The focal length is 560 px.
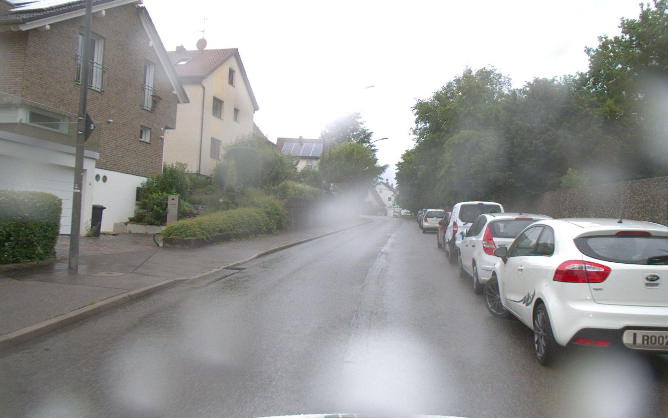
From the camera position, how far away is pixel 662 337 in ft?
16.8

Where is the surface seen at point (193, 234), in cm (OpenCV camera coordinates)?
(-467, 87, 1796)

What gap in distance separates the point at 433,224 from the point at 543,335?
3291 centimetres

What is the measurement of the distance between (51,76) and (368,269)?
14881mm

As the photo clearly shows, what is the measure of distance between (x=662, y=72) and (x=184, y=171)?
110 ft

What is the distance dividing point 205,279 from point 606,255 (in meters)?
8.39

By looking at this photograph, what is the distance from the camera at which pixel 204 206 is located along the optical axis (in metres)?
27.6

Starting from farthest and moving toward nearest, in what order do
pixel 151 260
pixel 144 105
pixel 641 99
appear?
pixel 641 99, pixel 144 105, pixel 151 260

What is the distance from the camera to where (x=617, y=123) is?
34014mm

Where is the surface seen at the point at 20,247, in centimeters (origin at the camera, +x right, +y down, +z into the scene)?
(-640, 80, 1126)

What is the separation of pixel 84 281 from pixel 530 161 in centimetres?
1849

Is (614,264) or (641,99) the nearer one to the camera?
(614,264)

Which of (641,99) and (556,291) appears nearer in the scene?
(556,291)

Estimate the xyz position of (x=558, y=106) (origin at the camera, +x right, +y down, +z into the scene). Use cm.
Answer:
(931, -401, 2385)

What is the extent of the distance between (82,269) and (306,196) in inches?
1039

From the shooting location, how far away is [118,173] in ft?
82.5

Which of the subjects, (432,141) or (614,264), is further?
(432,141)

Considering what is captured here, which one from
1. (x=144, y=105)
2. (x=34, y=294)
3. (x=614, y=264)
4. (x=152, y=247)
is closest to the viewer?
(x=614, y=264)

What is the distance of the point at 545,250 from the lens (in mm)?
5510

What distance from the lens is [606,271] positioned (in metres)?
5.24

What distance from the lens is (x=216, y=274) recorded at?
13.0 meters

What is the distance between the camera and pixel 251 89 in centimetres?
4529

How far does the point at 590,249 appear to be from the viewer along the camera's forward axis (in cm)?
535
